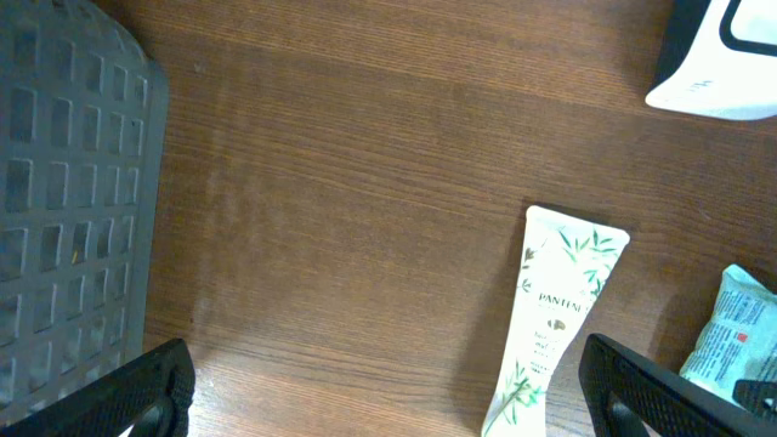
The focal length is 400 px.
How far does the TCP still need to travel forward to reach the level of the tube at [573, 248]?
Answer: ~0.185 metres
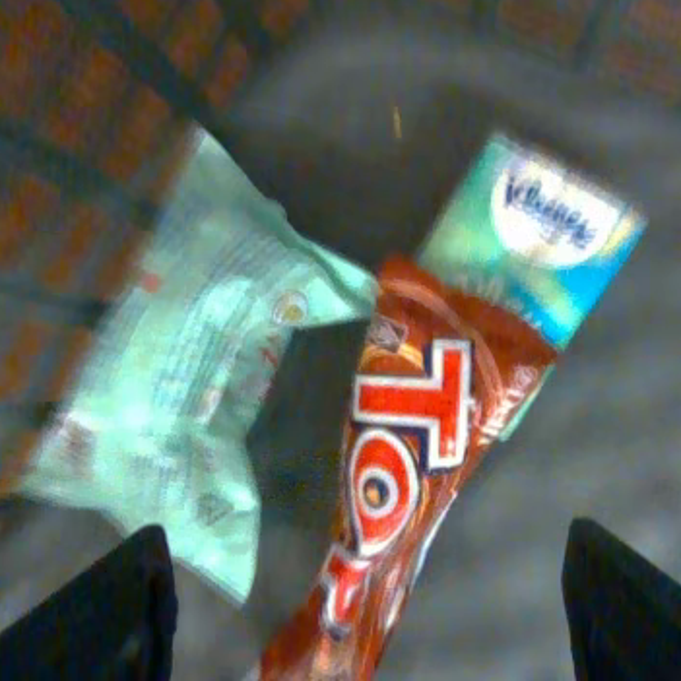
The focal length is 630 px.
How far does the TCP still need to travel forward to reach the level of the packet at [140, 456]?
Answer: ~0.072 metres
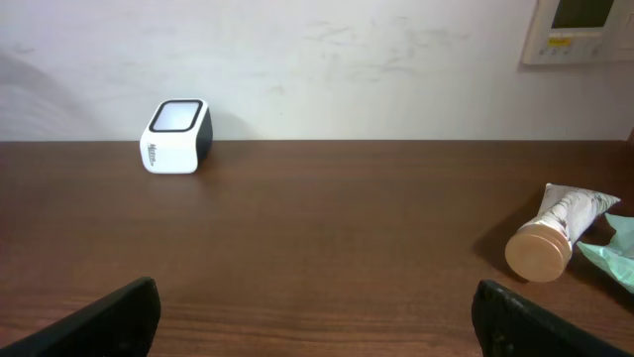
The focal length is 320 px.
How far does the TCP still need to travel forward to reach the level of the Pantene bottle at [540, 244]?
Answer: ~0.167 metres
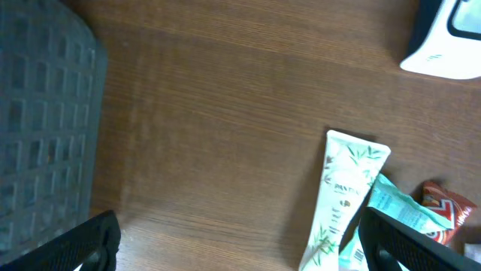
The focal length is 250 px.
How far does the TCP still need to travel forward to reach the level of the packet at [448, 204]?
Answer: ~0.156 metres
